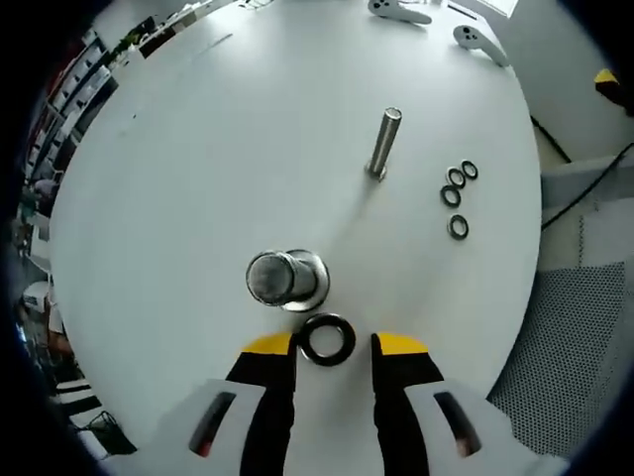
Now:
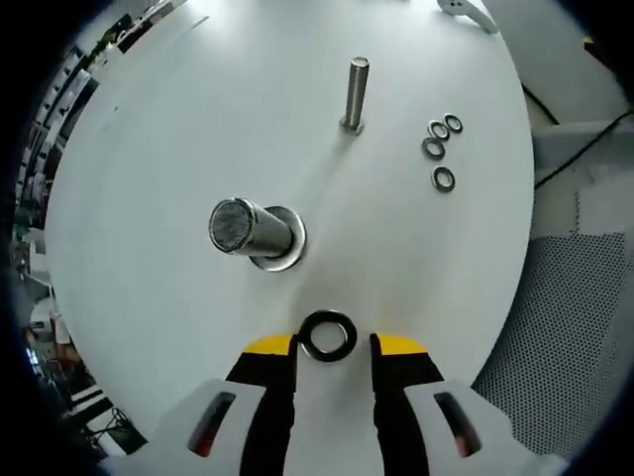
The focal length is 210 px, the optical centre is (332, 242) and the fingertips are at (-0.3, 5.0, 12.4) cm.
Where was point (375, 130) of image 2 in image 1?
[397, 175]
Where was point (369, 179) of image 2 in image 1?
[390, 226]
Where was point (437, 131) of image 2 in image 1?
[454, 178]
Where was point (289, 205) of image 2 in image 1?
[312, 248]
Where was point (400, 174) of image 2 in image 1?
[419, 221]
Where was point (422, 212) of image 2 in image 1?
[437, 259]
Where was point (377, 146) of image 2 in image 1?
[399, 192]
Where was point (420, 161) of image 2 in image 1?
[438, 208]
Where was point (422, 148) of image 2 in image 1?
[440, 195]
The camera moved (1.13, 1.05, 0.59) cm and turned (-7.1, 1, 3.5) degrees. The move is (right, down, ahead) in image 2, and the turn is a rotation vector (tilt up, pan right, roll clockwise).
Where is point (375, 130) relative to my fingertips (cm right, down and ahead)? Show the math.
Match in image 1: (397, 175)
Lens distortion: large, but it mostly cancels out here
Corrected for the turn = (397, 175) rotated by (7.1, -1, -3.5) degrees = (391, 141)
Shift in x = 391 - 375 = 16 px
Pixels from centre = 391 - 332 = 59 px
Depth = (focal length * move right - pixels from centre * move ahead) / shift = (210 * 1.13 - 59 * 0.59) / 16 = (237.3 - 34.81) / 16 = 202.49 / 16 = 12.7 cm
Right of the camera: about 3.0 cm
Down from the camera: about -7.7 cm
Offset = (right, down, depth) - fingertips = (3.0, -7.7, 12.7) - (-0.3, 5.0, 12.4) = (3.3, -12.7, 0.3) cm
If I closed now, would that point be between the fingertips? no
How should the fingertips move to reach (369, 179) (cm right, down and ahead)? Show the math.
Match in image 1: (390, 226)
Lens distortion: too large to triangulate
Estimated depth: about 13.2 cm
Right of the camera: about 2.5 cm
Down from the camera: about -4.1 cm
Offset = (right, down, depth) - fingertips = (2.5, -4.1, 13.2) - (-0.3, 5.0, 12.4) = (2.8, -9.1, 0.8) cm
If I closed now, would that point be between the fingertips? no
